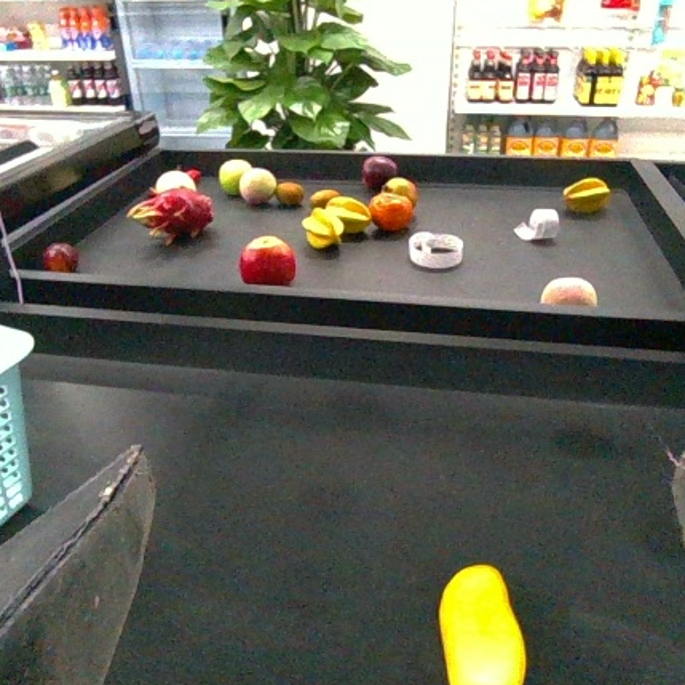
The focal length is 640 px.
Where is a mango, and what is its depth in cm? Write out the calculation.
Position in the image: (481, 631)
Edge pixels: (441, 637), (519, 626)
Size in the image = √((519 − 441)² + (637 − 626)²) = 79 px
Real size ≈ 6.2 cm
Depth = focal length × real size / size in the image = 640 × 6.2 / 79 = 50.2 cm
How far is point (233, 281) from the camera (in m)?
1.13
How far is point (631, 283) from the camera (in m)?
1.10
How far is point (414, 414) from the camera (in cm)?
79.5
